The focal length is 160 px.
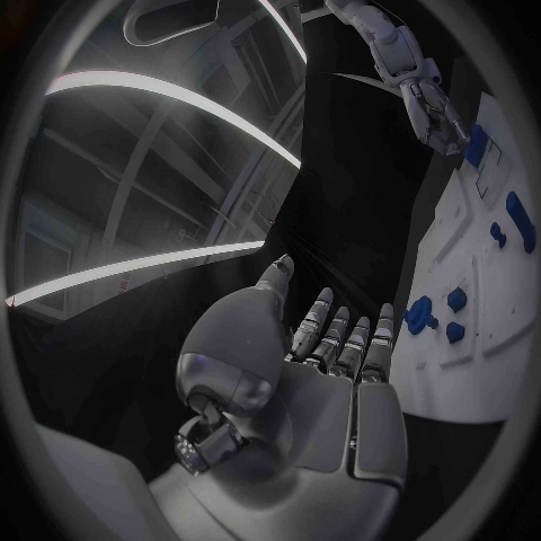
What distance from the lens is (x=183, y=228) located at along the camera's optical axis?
7.215 feet

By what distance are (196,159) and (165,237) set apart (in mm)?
1100

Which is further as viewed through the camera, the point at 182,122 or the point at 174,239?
the point at 174,239

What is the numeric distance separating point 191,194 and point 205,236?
2.167ft

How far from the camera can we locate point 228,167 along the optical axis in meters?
2.119

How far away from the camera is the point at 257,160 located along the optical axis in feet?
7.609

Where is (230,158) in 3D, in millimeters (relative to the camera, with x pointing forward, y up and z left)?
(2061, 1404, 647)

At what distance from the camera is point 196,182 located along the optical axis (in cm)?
196.3

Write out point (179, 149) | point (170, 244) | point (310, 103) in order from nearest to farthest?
point (310, 103) → point (179, 149) → point (170, 244)

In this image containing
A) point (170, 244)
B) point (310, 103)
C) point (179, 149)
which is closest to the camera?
point (310, 103)

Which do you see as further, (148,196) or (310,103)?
(148,196)

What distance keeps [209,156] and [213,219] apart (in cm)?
85.2

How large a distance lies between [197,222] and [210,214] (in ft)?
0.767

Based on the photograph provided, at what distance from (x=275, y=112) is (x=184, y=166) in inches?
68.06

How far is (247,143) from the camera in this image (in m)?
2.078

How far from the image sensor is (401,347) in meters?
0.217

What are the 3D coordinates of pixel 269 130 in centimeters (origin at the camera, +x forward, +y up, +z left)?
(217.6, 193.3, 4.0)

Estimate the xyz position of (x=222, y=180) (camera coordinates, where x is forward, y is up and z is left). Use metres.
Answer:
(2.183, 1.154, 0.790)

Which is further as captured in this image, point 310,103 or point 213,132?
point 213,132

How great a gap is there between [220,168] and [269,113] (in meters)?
1.216

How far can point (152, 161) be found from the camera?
1430 millimetres

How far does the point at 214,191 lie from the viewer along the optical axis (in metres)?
2.201

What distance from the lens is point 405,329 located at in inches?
9.20
